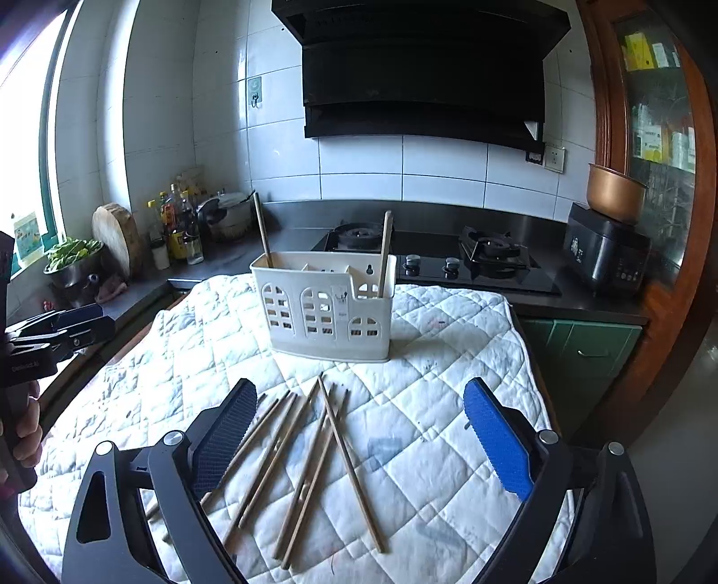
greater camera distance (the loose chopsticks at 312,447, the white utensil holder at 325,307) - the white utensil holder
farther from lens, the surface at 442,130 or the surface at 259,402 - the surface at 442,130
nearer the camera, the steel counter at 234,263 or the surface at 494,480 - the surface at 494,480
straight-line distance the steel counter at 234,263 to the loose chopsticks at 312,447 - 71.5 centimetres
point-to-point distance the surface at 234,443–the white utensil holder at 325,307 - 27.7 centimetres
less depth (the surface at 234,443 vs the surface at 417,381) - the surface at 234,443
